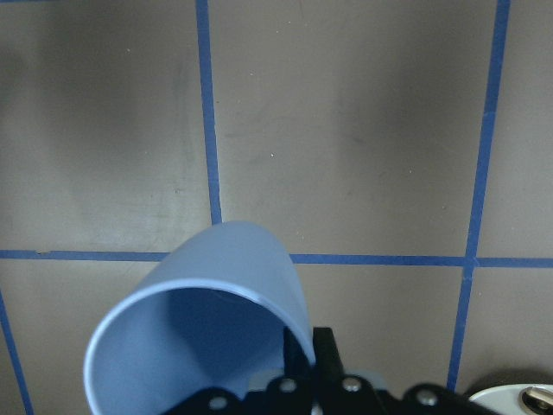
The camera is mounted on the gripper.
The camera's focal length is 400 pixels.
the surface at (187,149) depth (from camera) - 0.36 m
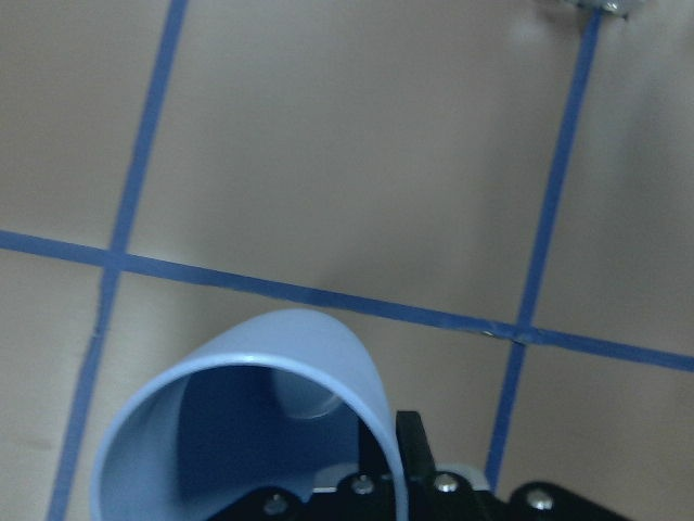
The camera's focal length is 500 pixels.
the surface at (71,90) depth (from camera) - 0.27 m
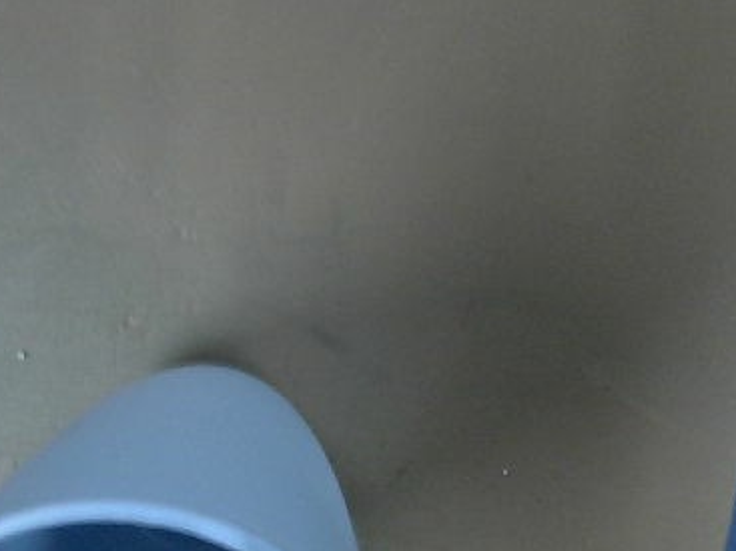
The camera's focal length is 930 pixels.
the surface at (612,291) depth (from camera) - 0.22 m
